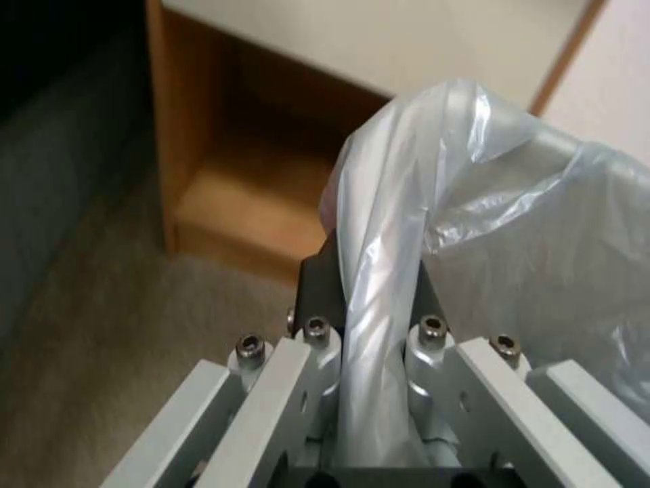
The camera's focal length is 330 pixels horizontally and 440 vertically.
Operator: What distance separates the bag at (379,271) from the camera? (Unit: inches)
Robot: 4 inches
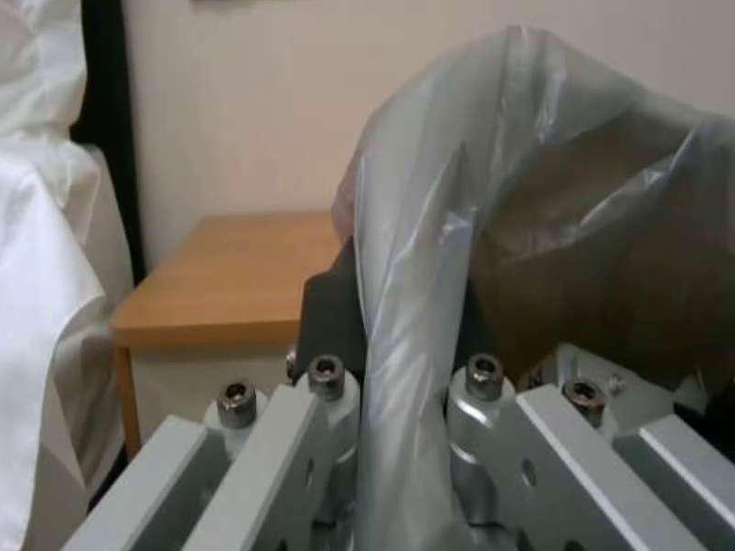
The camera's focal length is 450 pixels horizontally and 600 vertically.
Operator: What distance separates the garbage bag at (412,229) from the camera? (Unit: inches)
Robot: 4 inches
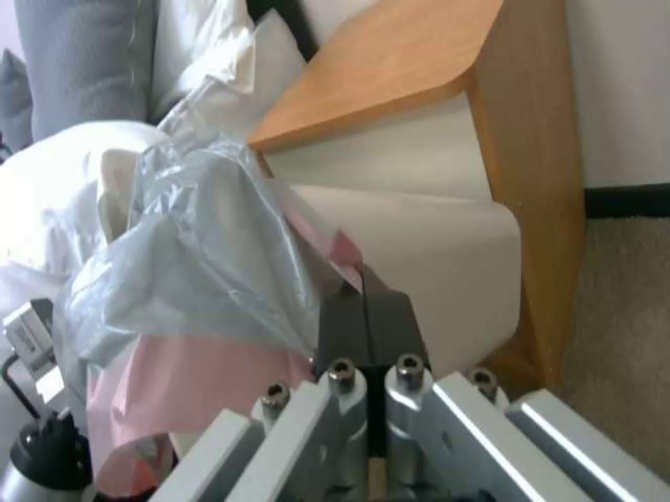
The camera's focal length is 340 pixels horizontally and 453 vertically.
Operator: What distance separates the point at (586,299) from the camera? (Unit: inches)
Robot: 23 inches
